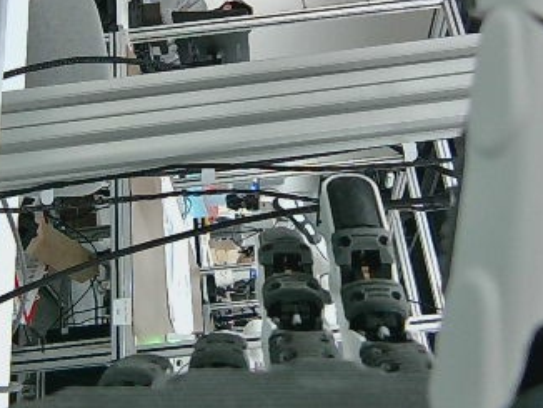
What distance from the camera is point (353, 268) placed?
0.783 feet

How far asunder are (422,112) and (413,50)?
4.3 centimetres

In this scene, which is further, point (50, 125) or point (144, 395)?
point (50, 125)

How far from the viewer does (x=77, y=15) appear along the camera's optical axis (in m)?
1.52

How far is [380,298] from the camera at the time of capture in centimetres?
23.0

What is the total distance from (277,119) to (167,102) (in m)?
0.07

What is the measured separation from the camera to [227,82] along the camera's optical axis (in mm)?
495

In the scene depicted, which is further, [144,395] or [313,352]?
[313,352]

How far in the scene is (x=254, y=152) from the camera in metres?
0.49

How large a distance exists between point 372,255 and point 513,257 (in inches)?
6.86

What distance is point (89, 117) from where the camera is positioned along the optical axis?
19.18 inches

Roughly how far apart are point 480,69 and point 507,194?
0.01 metres

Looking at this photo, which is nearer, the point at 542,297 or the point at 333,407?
the point at 542,297

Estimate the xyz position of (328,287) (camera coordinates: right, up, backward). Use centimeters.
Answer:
(1.9, -2.7, -25.9)

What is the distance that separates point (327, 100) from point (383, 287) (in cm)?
26.8

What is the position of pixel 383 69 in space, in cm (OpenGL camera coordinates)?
(7.1, 8.6, -49.5)

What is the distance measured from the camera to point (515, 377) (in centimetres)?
6.7

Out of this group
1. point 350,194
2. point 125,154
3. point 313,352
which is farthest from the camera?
point 125,154

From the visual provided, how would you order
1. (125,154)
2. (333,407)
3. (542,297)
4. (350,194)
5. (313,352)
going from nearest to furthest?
(542,297)
(333,407)
(313,352)
(350,194)
(125,154)

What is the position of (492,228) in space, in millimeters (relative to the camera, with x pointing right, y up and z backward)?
(19, -2, -68)

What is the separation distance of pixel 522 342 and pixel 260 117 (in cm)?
42.7

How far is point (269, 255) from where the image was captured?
240mm

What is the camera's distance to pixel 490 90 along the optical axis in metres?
0.07
